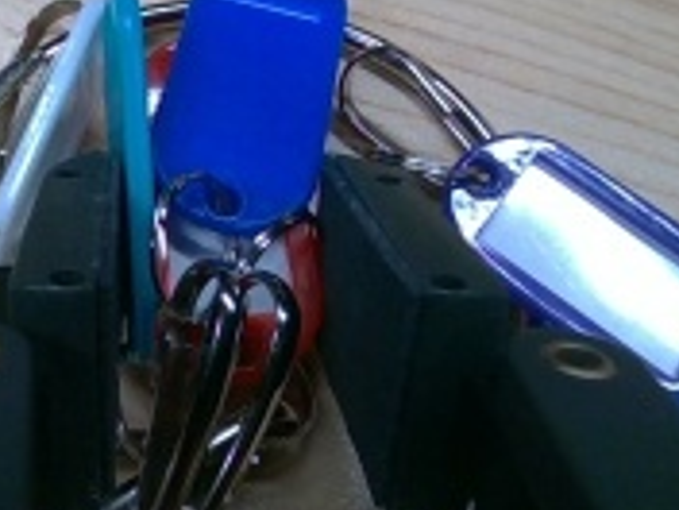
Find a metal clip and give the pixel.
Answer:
[206, 411]

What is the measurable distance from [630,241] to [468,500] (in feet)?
0.17

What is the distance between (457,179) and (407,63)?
0.03m

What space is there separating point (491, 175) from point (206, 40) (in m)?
0.04

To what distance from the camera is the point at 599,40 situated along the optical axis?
0.14 meters

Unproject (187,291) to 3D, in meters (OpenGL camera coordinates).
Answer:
(-0.016, -0.004, -0.086)

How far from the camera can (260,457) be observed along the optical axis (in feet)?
0.34

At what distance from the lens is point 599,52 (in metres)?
0.14

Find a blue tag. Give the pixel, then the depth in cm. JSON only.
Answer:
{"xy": [256, 83], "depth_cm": 9.3}

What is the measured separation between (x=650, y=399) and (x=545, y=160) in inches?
2.00

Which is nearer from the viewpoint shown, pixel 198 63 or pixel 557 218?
pixel 198 63

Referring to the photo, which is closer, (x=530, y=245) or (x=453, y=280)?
(x=453, y=280)

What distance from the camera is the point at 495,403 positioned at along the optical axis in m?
0.07

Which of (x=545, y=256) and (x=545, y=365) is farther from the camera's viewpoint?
(x=545, y=256)

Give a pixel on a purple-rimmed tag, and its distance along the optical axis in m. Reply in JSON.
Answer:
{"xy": [619, 272], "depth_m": 0.115}

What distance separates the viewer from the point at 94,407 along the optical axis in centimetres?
6.8

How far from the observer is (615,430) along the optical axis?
6.6cm

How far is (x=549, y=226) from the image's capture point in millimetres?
115

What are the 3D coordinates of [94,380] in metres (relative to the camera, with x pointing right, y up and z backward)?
(-0.020, -0.011, -0.068)

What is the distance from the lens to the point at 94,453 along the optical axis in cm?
6.9
